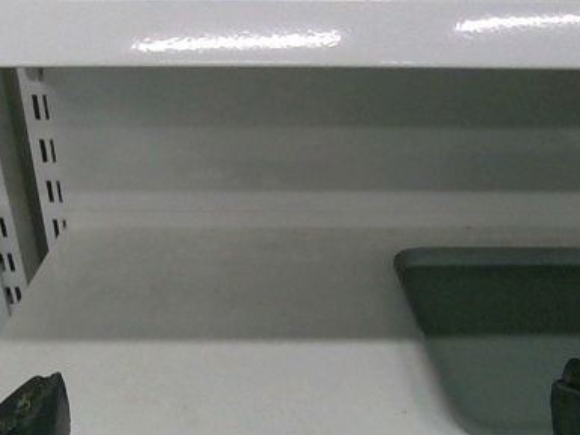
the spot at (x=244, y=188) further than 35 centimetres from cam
Yes
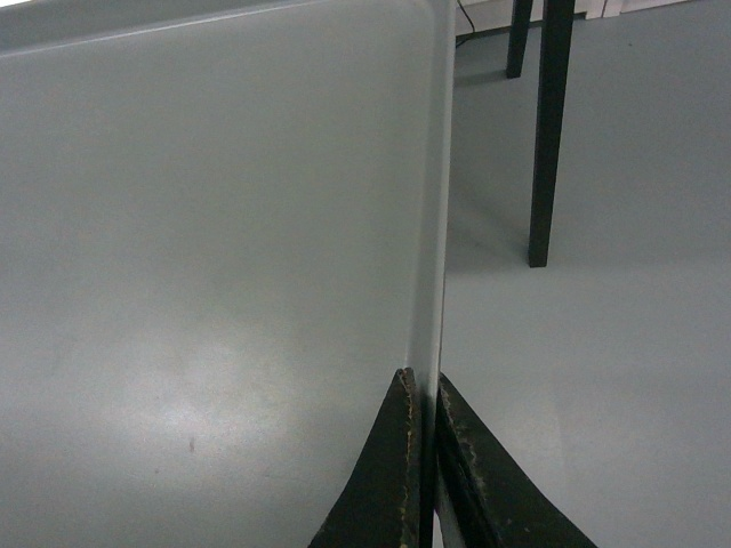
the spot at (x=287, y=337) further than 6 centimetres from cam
Yes
